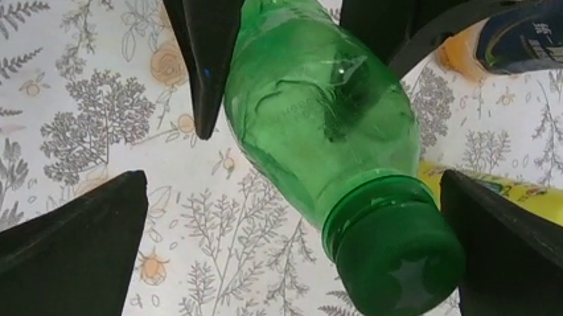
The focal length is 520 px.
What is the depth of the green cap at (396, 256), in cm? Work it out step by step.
True span ≈ 3.4 cm
Opposite edges: (359, 188), (427, 311)
Span in pixels = √((427 − 359)² + (311 − 188)²) = 141 px
Distance from the camera = focal length × true span / span in pixels = 520 × 3.4 / 141 = 12.5 cm
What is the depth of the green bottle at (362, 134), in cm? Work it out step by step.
True span ≈ 5.1 cm
Opposite edges: (282, 194), (408, 102)
Span in pixels = √((408 − 282)² + (194 − 102)²) = 156 px
Distance from the camera = focal length × true span / span in pixels = 520 × 5.1 / 156 = 17.0 cm
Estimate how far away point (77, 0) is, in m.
0.347
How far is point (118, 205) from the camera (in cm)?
12.6
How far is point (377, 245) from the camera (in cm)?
11.8
